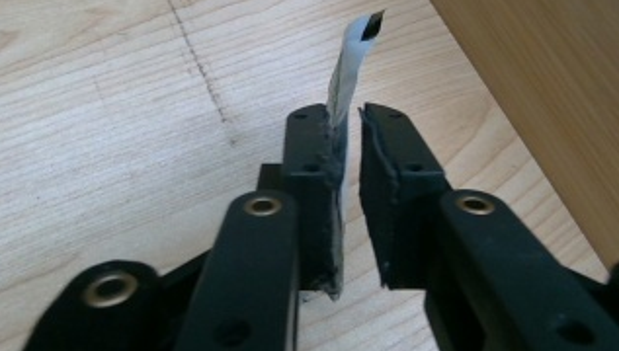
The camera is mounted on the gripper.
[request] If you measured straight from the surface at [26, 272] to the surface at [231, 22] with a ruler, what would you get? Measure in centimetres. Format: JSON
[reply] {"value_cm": 12.3}
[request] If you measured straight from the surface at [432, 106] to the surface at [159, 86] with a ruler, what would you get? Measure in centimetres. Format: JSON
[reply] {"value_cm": 11.8}
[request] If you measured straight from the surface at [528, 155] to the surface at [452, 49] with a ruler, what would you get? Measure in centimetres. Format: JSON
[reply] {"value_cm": 6.1}
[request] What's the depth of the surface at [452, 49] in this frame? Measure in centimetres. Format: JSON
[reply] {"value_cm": 20.2}
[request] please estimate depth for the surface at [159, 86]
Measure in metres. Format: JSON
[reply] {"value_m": 0.168}
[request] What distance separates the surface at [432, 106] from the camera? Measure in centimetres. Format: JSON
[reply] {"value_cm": 18.9}
